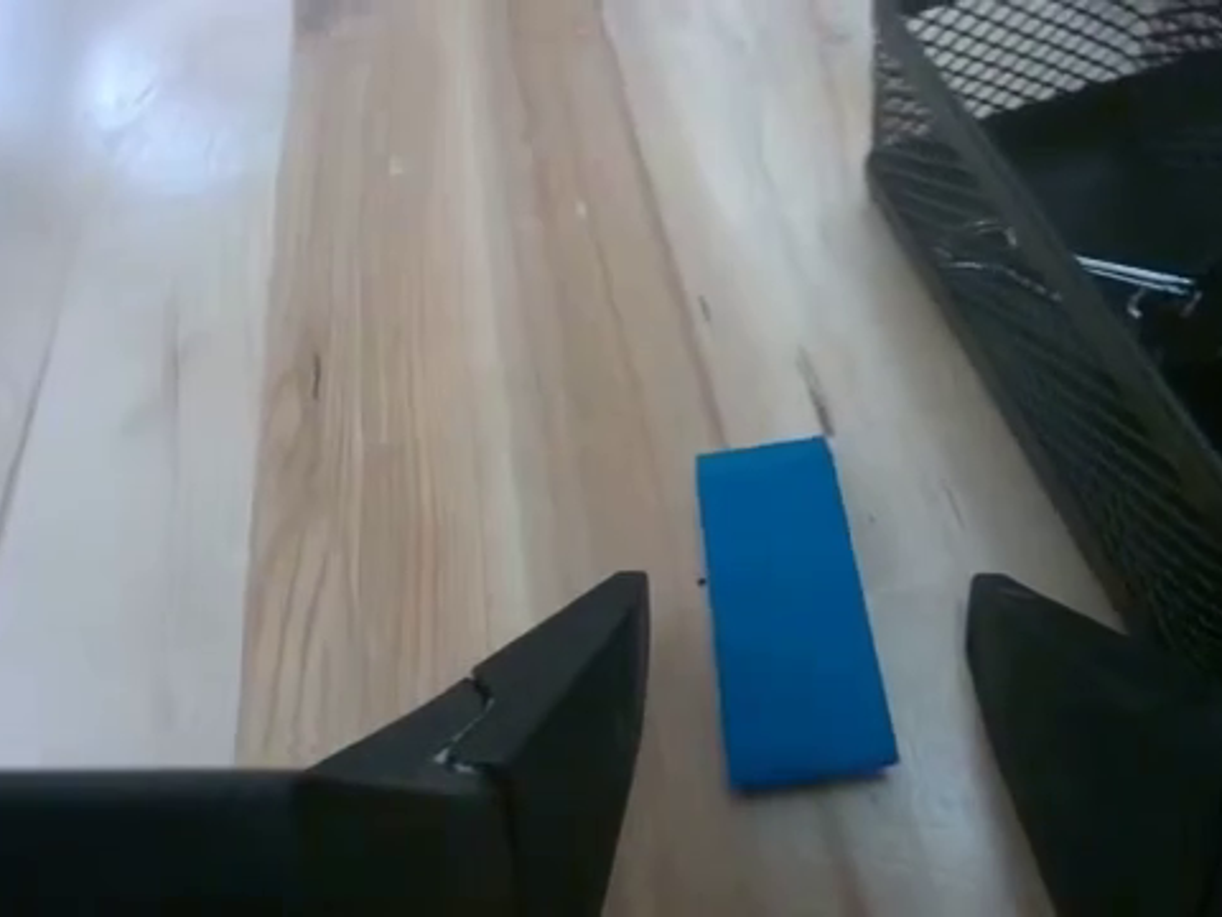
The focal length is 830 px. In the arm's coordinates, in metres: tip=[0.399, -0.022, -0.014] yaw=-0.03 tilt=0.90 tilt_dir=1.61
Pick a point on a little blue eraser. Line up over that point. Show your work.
Little blue eraser: pixel (787, 610)
Where the gripper would land: (811, 602)
Error right in the picture ~ -0.004 m
Error up in the picture ~ -0.001 m
Picture right, in the arm's axes = (cos(yaw), sin(yaw)) = (cos(-0.03), sin(-0.03)) = (1.000, -0.030)
Picture up, in the arm's axes = (-sin(yaw), cos(yaw)) = (0.030, 1.000)
Move = error right * picture right + error up * picture up = -0.004 * (1.000, -0.030) + (-0.001) * (0.030, 1.000) = (-0.004, -0.001) m
New position = tip + move = (0.399, -0.022) + (-0.004, -0.001) = (0.395, -0.023) m
Distance to move = sqrt((-0.004)**2 + (-0.001)**2) = 0.004 m
Already lined up (within 0.02 m)? 0.004 < 0.02, so yes
